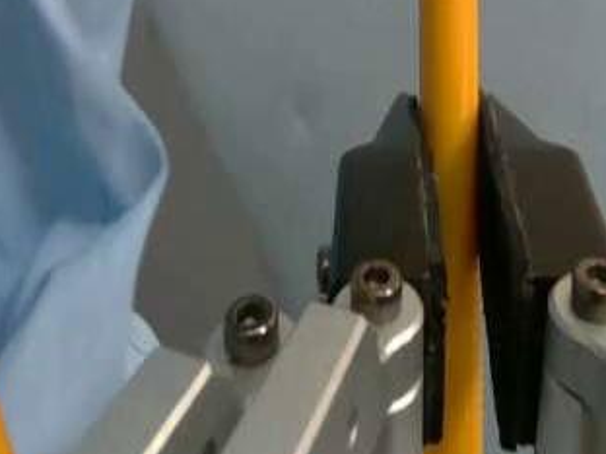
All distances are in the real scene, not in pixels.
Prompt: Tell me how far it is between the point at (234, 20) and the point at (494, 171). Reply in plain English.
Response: A straight line from the point at (234, 20) to the point at (494, 171) would be 17 inches long.

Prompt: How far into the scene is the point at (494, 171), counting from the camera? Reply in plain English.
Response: The distance between the lens and the point at (494, 171) is 4 inches.

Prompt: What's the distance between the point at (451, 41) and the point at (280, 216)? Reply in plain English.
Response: The Euclidean distance from the point at (451, 41) to the point at (280, 216) measures 17 inches.

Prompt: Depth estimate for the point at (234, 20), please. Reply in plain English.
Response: The distance between the lens and the point at (234, 20) is 20 inches.

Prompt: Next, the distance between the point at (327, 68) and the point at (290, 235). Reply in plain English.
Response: Measured point to point, the point at (327, 68) and the point at (290, 235) are 4 inches apart.

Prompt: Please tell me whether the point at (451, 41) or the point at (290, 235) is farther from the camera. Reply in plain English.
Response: Given the point at (451, 41) and the point at (290, 235), the farther one from the lens is the point at (290, 235).

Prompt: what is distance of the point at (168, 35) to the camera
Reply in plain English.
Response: In camera coordinates, the point at (168, 35) has a depth of 21 inches.

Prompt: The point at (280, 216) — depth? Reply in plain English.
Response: The depth at the point at (280, 216) is 21 inches.

